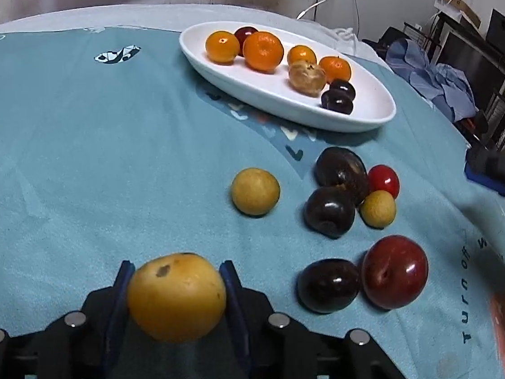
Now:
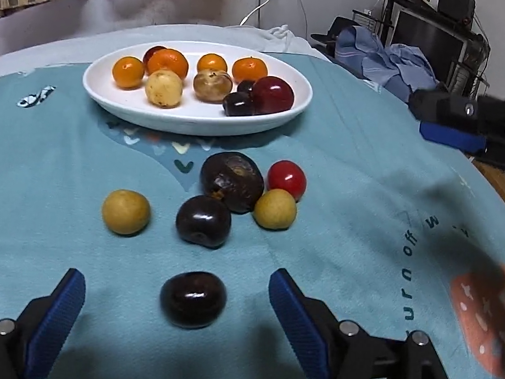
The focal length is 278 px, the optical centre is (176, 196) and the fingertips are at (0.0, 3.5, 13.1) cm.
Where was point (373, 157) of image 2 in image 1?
[438, 173]
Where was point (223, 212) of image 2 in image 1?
[349, 205]
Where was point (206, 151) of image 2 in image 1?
[313, 141]
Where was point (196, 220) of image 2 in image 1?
[327, 210]
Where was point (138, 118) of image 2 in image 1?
[249, 96]
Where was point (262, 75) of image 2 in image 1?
[347, 76]
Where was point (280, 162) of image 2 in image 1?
[379, 166]
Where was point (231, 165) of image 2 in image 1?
[348, 161]
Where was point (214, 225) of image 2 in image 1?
[344, 216]
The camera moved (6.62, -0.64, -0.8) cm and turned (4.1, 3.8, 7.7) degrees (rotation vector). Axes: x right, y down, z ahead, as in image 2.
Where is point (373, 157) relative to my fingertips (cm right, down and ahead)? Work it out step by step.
In image 1: (438, 173)
Lens distortion: too large to triangulate
Estimated depth ≈ 22.3 cm
Right of the camera ≈ 19.7 cm
Down from the camera ≈ -3.9 cm
Offset = (right, down, depth) - fingertips = (19.7, -3.9, 22.3) - (0.0, 3.5, 13.1) = (19.7, -7.4, 9.2) cm
Between the fingers? no
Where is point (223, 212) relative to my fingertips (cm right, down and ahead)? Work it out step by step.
In image 1: (349, 205)
Lens distortion: too large to triangulate
Estimated depth ≈ 15.2 cm
Right of the camera = (x - centre x) × depth / focal length = (223 - 176) × 15.2 / 278 = 2.6 cm
Down from the camera = (y - centre y) × depth / focal length = (212 - 196) × 15.2 / 278 = 0.9 cm
Offset = (right, down, depth) - fingertips = (2.6, 0.9, 15.2) - (0.0, 3.5, 13.1) = (2.6, -2.6, 2.1) cm
Between the fingers? no
